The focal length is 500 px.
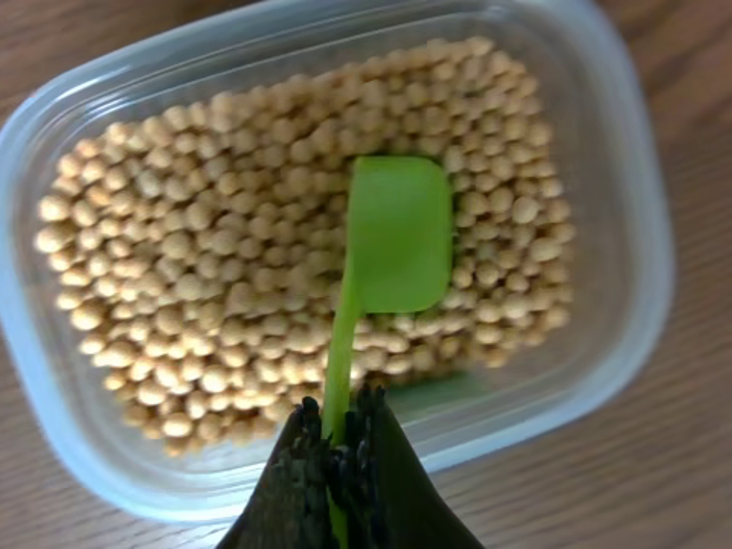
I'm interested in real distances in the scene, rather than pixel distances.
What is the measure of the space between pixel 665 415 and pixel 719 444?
27 mm

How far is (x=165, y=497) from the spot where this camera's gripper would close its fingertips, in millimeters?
51

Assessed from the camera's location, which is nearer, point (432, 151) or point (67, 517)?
point (432, 151)

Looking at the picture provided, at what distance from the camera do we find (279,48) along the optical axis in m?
0.12

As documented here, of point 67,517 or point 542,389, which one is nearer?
point 542,389

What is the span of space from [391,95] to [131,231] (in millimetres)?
78

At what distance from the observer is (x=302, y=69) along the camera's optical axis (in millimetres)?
128

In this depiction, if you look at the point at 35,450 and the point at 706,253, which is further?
the point at 706,253

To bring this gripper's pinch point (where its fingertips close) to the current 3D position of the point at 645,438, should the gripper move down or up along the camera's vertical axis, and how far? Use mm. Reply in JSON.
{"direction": "down", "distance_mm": 33}

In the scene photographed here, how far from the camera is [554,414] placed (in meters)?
0.13

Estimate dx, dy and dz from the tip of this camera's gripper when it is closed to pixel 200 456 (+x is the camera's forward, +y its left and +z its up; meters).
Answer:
(0.035, 0.036, -0.015)

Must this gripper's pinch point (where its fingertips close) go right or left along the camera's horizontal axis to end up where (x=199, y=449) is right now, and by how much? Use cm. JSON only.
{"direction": "left", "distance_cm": 3.7}

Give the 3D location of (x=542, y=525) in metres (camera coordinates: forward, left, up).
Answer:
(0.211, -0.073, -0.104)

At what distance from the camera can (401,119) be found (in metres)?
0.14

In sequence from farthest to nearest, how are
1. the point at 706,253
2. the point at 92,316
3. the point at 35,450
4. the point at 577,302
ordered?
the point at 706,253 > the point at 35,450 > the point at 577,302 > the point at 92,316

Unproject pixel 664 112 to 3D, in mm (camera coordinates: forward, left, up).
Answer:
(200, -115, 63)

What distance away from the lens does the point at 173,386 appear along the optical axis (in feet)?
0.42

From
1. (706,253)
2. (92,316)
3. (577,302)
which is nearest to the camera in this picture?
(92,316)

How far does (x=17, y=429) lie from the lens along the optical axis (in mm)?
181

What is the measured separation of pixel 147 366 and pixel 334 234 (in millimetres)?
61

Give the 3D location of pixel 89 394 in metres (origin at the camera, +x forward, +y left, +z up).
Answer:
(0.120, 0.071, -0.031)

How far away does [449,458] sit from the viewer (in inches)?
4.99

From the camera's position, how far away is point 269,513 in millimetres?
62

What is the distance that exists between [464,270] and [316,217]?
0.04 metres

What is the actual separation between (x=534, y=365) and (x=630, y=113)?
0.07 m

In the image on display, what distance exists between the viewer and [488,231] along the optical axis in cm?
14.4

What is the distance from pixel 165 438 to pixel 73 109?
0.09 m
